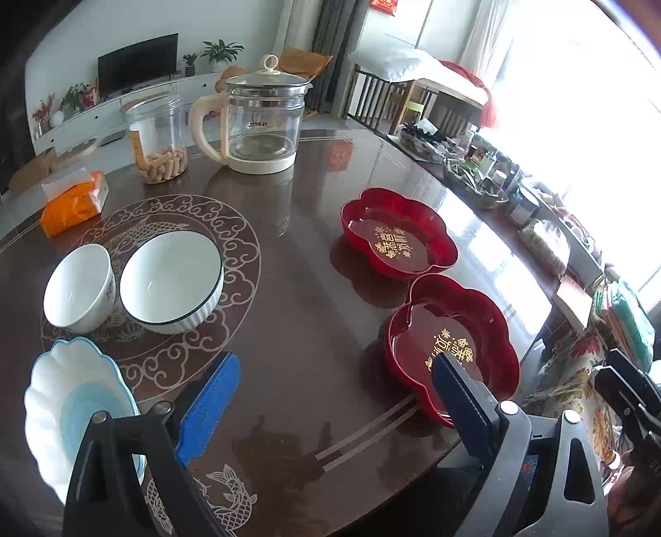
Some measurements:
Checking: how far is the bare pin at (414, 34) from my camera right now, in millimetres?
Not in this picture

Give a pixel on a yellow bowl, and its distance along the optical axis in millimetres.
Not in this picture

What's the depth of point (394, 88) in this frame, in millimetres?
Approx. 1666 mm

Give the pixel coordinates of a large white bowl.
(172, 277)

